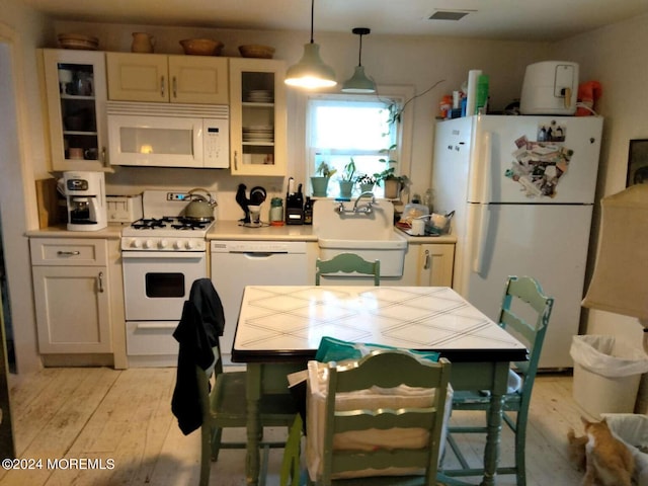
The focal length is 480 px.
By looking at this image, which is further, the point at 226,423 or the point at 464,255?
the point at 464,255

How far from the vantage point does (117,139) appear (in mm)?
3250

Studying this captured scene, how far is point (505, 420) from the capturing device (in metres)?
2.20

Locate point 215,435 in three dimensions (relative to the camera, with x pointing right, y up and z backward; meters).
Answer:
(-0.51, -0.90, -2.25)

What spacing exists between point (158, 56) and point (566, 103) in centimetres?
264

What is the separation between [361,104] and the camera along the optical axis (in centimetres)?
379

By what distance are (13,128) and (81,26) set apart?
3.22 feet

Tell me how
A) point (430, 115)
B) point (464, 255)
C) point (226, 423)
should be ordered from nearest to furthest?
point (226, 423) < point (464, 255) < point (430, 115)

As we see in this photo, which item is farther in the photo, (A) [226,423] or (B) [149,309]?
(B) [149,309]

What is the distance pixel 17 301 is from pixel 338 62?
2.77 meters

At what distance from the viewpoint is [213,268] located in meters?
3.19

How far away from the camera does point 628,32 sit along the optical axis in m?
2.93

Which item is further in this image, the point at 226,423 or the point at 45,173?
the point at 45,173

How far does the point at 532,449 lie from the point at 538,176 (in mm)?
1590

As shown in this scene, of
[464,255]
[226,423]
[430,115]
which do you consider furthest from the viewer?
[430,115]

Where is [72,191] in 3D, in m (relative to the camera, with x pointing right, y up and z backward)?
(-1.62, 0.33, -3.09)

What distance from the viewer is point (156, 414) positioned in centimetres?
271

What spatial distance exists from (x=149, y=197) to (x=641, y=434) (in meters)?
3.40

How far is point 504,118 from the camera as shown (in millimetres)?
2941

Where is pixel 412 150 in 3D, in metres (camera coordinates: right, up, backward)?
(0.70, 0.73, -3.80)

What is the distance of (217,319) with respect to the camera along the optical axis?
204cm

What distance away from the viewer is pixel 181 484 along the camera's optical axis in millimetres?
2158

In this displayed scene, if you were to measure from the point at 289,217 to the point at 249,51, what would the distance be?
1.21 m
